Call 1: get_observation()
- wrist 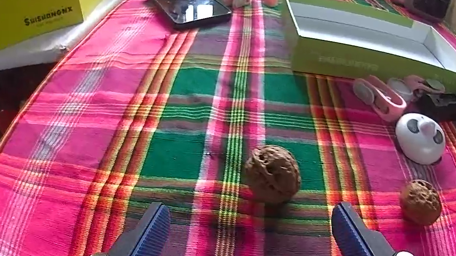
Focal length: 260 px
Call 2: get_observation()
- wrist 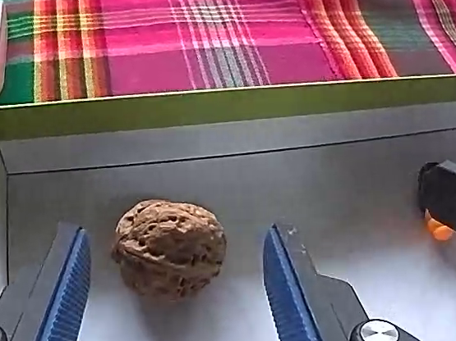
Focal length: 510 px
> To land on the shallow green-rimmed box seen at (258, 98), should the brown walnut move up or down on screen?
up
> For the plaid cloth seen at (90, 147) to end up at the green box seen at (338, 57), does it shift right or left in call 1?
right
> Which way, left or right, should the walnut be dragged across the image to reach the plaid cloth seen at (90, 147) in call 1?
left
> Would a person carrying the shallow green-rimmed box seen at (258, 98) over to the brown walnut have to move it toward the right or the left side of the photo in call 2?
left
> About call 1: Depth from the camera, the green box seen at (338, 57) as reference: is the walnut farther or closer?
closer
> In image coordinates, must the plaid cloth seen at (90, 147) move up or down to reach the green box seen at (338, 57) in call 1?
up
